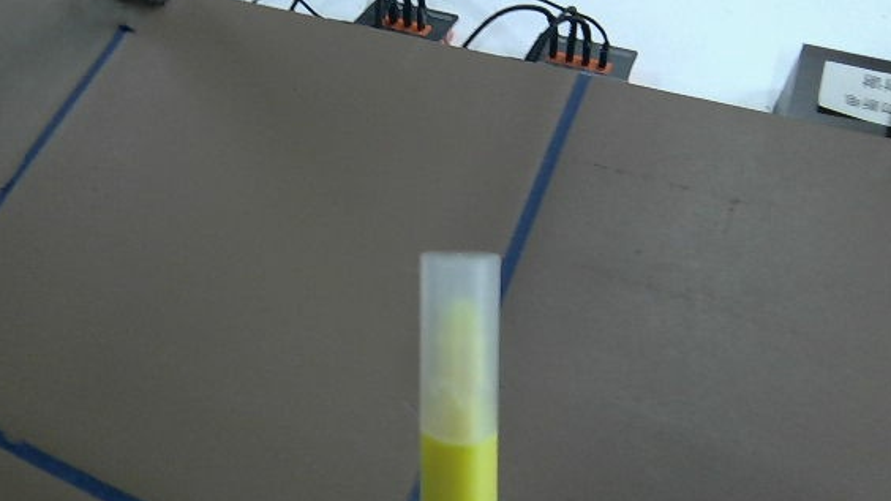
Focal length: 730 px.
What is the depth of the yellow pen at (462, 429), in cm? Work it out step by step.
Physical span ≈ 1.3 cm
Endpoints: (421, 429), (496, 429)
Span in the image = 496 − 421 = 75 px
Distance = focal length × physical span ÷ span in the image = 730 × 1.3 ÷ 75 = 12.7 cm
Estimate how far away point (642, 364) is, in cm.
44.6
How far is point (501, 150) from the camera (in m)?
0.569
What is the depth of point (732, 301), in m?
0.456
